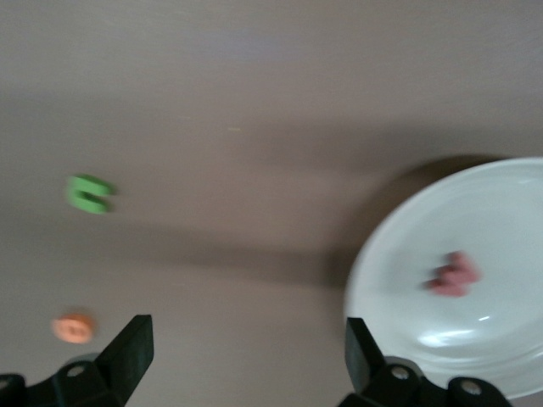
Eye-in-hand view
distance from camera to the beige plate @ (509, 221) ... 224 millimeters
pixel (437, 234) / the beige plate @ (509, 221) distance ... 49 millimeters
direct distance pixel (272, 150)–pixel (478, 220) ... 150 millimeters
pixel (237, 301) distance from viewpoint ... 264 millimeters
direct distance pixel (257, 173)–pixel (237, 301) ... 108 millimeters
